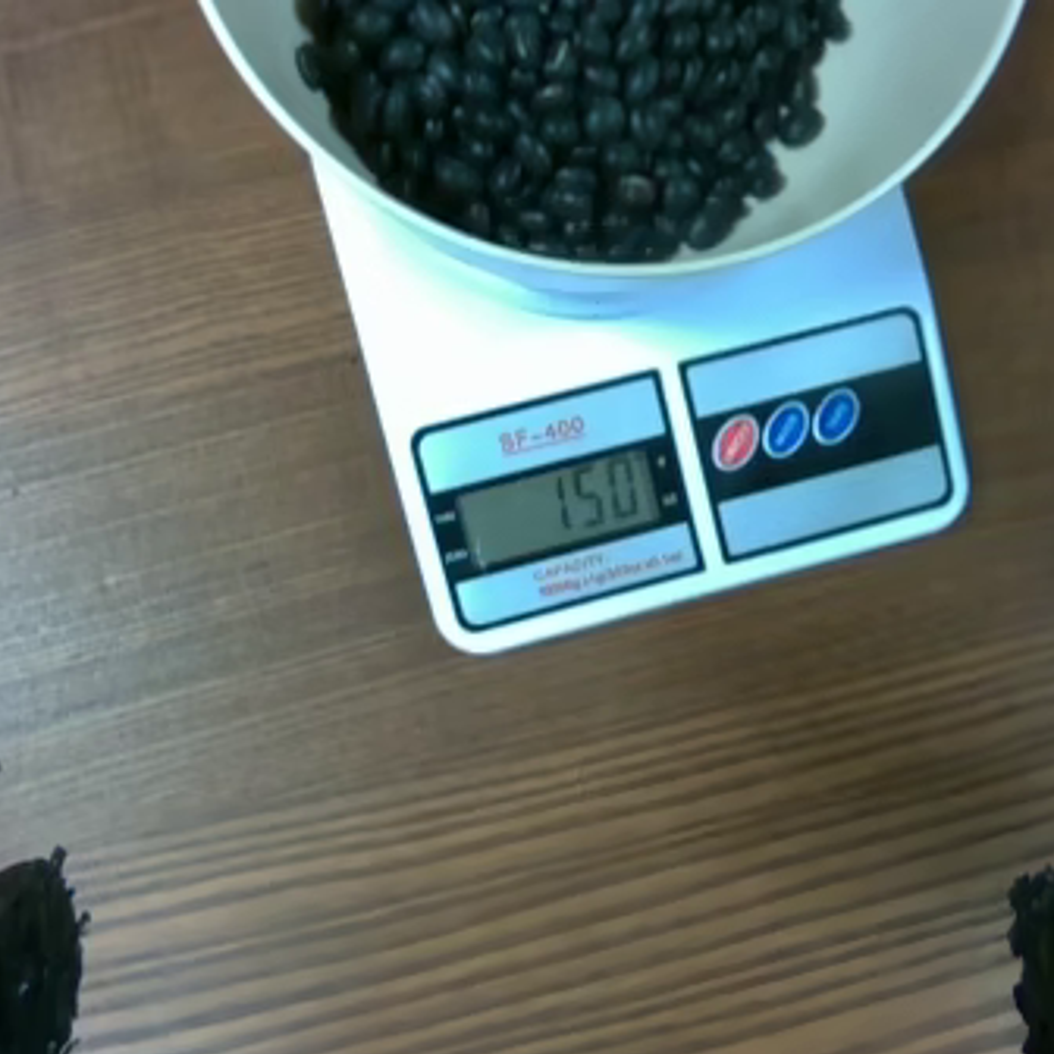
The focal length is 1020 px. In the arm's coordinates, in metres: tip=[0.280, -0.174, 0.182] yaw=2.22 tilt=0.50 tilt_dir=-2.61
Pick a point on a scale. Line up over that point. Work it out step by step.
Scale: pixel (685, 472)
Where the gripper would land: (526, 713)
Offset right in the image ~ 0.041 m
Offset up in the image ~ 0.067 m
Image right, in the arm's axes = (cos(yaw), sin(yaw)) = (cos(2.22), sin(2.22)) = (-0.605, 0.797)
Image up, in the arm's axes = (-sin(yaw), cos(yaw)) = (-0.797, -0.605)
Move = offset right * image right + offset up * image up = 0.041 * (-0.605, 0.797) + 0.067 * (-0.797, -0.605) = (-0.078, -0.008) m
Target = tip + move = (0.280, -0.174) + (-0.078, -0.008) = (0.202, -0.182) m
Length of the move = sqrt((-0.078)**2 + (-0.008)**2) = 0.078 m
Already lined up (within 0.02 m)? 0.078 >= 0.02, so no
